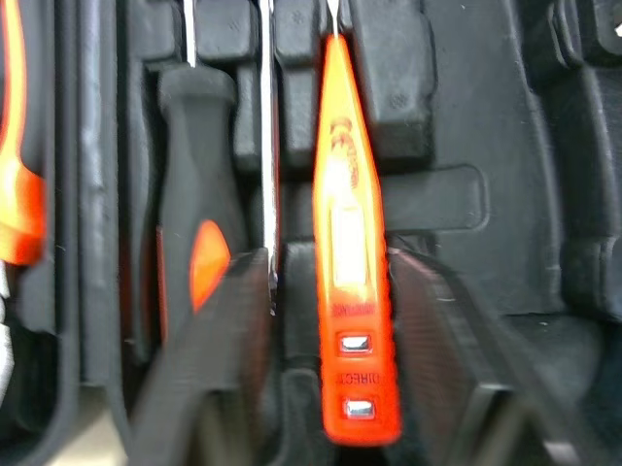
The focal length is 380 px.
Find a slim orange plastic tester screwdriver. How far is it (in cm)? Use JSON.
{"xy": [350, 252], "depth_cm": 9.7}
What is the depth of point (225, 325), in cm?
6.8
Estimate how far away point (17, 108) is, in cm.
10.9
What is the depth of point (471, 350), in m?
0.06
